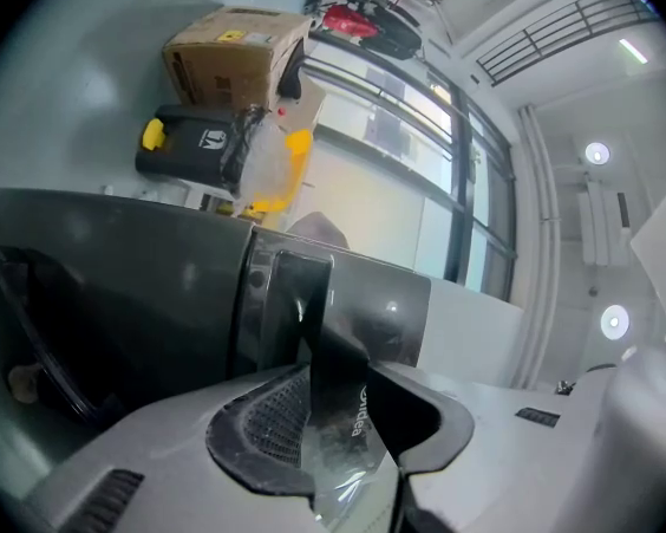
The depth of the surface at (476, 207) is 2.029 m.
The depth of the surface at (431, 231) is 1.754 m.
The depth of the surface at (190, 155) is 0.490 m.
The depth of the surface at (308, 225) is 0.329 m.
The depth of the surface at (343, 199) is 1.409 m.
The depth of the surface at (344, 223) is 1.411 m.
